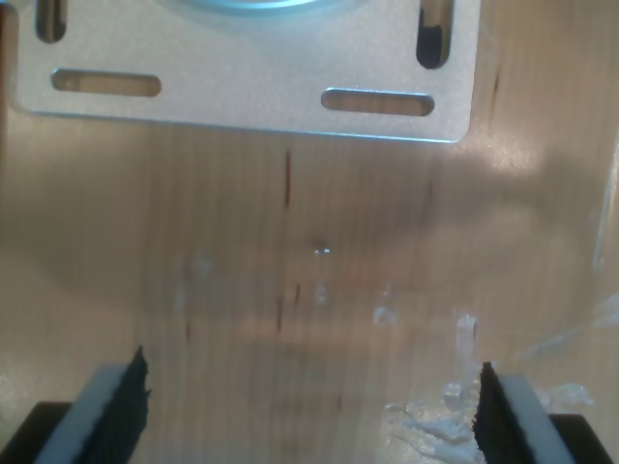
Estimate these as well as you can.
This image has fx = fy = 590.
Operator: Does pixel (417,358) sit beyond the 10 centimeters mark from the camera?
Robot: Yes.
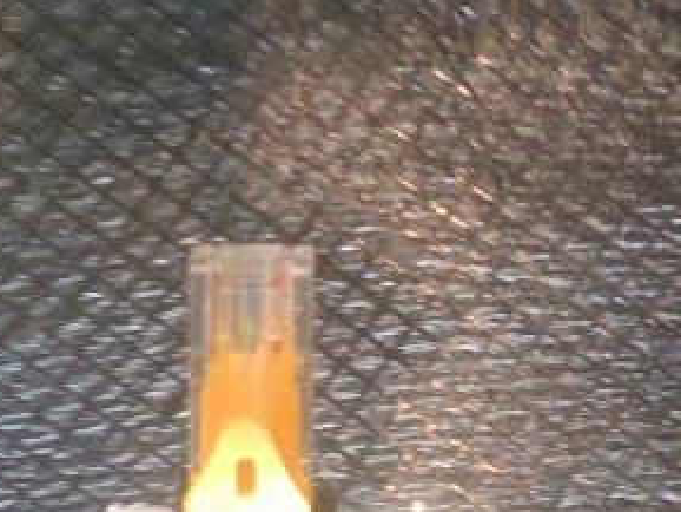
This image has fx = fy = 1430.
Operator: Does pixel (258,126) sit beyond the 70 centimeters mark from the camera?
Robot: No.
